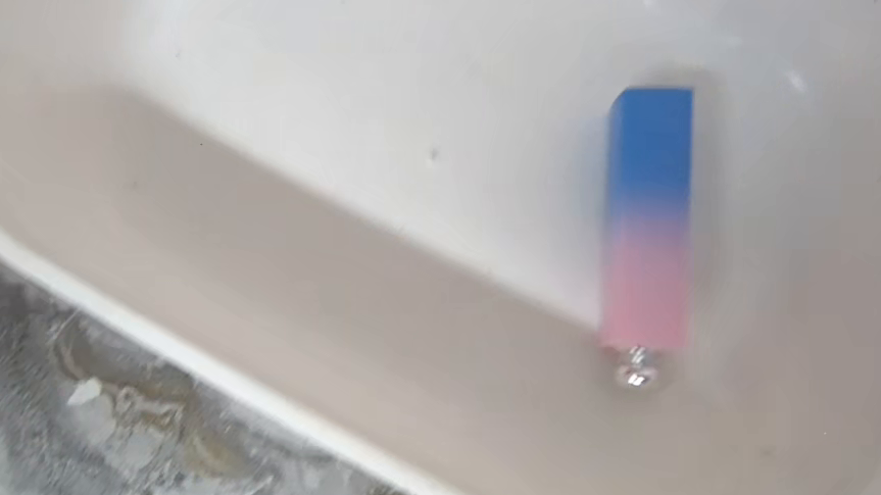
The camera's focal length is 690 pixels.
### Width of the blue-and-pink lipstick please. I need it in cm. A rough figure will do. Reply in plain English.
The real width of the blue-and-pink lipstick is roughly 2 cm.

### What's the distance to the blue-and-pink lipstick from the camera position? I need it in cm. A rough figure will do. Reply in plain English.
Seen from the camera, the blue-and-pink lipstick lies at a depth of 19 cm.

